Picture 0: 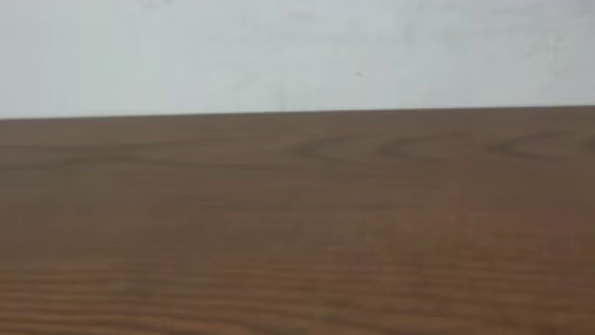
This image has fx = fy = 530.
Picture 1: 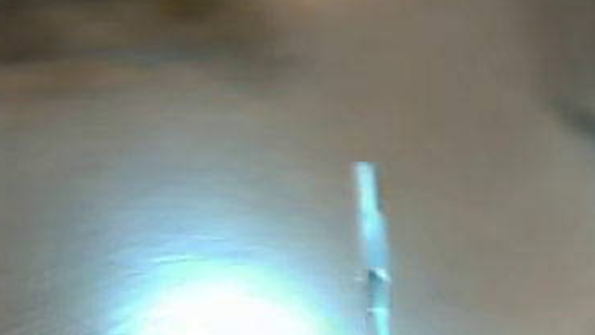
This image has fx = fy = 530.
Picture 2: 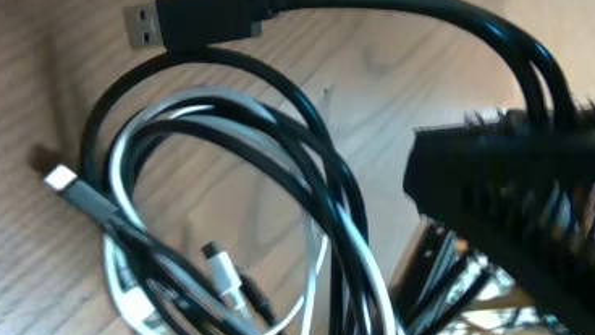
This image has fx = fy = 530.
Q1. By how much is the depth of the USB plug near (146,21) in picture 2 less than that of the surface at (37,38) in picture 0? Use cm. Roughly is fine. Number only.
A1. 45

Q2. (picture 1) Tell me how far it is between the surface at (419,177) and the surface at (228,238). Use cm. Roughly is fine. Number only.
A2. 8

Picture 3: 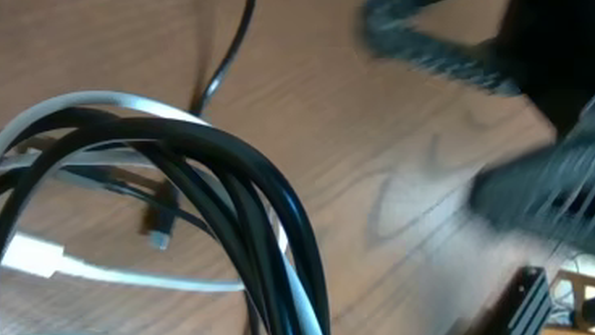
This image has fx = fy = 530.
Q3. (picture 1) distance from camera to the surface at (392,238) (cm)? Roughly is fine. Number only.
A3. 21

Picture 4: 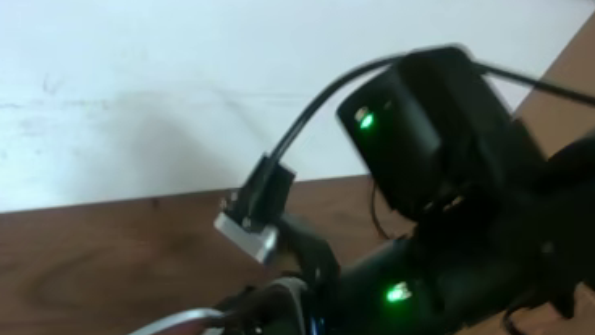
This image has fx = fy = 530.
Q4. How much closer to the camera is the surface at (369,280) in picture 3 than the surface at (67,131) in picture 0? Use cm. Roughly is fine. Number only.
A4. 22

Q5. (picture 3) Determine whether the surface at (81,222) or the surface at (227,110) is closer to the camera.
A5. surface at (81,222)

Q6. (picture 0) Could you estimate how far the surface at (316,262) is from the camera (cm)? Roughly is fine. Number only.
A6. 38

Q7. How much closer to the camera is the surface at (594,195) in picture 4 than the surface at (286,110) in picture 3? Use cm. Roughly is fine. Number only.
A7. 15

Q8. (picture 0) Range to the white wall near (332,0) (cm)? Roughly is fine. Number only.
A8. 56

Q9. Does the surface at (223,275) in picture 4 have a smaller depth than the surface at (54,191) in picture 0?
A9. no

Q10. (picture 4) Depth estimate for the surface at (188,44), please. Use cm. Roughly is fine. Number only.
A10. 52

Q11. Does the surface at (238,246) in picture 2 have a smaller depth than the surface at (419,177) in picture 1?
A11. no

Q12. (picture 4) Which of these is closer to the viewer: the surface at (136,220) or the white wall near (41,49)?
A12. white wall near (41,49)

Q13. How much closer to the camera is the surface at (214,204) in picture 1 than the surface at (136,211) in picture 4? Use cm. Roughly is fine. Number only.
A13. 44

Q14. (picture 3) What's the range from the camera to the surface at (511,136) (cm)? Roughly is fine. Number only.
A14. 55

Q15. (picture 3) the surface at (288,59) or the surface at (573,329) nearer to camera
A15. surface at (288,59)

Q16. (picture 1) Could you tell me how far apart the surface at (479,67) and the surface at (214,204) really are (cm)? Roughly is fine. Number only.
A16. 11

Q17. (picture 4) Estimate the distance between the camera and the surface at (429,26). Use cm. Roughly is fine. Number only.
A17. 67

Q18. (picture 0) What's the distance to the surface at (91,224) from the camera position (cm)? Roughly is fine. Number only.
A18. 44

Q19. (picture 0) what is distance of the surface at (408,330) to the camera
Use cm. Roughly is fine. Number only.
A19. 31

